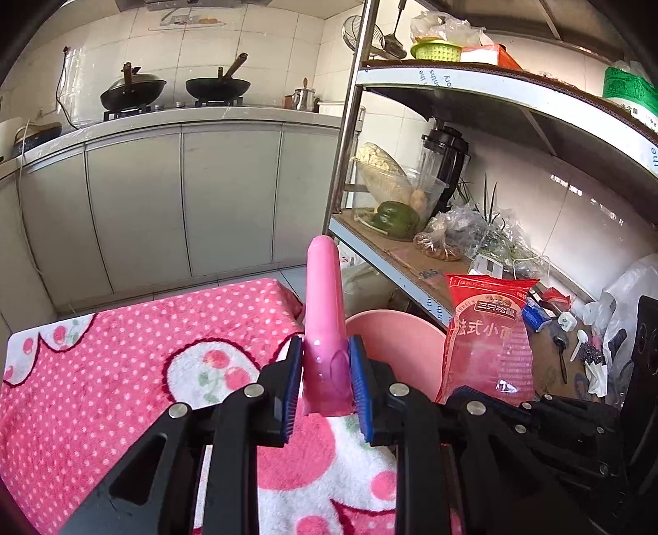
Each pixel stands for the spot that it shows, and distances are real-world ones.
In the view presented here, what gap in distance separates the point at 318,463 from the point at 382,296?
55.0cm

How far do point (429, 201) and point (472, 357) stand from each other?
1.606 feet

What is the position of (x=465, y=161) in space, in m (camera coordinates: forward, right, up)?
(0.564, 0.380, 0.325)

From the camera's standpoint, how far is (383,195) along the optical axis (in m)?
0.57

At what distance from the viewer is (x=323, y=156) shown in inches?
40.12

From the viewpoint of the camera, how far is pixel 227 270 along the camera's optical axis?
3.640 ft

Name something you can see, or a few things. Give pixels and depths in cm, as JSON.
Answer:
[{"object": "round pink plastic basin", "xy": [395, 342], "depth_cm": 46.6}]

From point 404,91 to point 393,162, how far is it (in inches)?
9.06

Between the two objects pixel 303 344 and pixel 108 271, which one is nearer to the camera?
pixel 303 344

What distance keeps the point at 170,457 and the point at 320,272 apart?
117mm

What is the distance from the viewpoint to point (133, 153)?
1.996 feet

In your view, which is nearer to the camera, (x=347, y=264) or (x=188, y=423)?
(x=188, y=423)

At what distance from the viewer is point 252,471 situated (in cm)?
4.9

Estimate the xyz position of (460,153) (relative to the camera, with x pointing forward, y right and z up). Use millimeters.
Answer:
(509, 332, 315)

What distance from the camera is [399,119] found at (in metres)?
0.83

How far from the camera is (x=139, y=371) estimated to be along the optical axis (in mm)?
227

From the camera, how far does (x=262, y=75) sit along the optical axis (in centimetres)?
107.4

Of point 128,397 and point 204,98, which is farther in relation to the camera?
point 204,98
